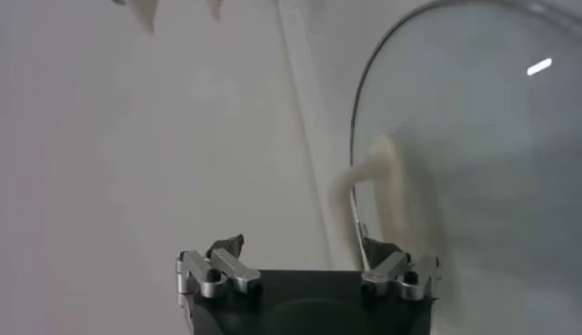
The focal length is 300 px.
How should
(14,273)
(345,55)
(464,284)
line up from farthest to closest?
(14,273)
(345,55)
(464,284)

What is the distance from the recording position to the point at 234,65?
1.894 feet

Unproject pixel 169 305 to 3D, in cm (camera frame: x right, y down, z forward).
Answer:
(-20.8, 23.1, 50.3)

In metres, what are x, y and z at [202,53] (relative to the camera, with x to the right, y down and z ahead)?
(-0.173, -0.221, 0.571)

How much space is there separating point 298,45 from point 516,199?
1.313ft

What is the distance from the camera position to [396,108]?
247 mm

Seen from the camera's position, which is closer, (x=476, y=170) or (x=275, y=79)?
(x=476, y=170)

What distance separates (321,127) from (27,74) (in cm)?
51.6

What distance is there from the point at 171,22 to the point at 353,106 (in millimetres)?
438

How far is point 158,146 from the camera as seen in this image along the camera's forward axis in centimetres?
53.4

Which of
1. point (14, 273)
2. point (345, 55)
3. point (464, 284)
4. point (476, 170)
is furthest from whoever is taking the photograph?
point (14, 273)

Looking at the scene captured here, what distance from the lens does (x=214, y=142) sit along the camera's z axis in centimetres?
55.2

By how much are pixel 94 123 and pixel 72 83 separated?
0.271ft

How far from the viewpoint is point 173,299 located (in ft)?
1.658

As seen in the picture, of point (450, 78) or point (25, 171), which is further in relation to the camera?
point (25, 171)

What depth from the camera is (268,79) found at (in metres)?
0.586

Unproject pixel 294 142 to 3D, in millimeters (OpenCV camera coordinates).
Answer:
(3, -51, 578)

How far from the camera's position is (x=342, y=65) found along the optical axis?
1.102 feet

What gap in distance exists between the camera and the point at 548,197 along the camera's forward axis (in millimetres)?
140

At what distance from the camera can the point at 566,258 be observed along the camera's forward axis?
0.452ft

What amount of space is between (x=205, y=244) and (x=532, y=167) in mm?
486

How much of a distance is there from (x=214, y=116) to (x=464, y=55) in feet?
1.512

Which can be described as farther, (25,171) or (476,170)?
(25,171)
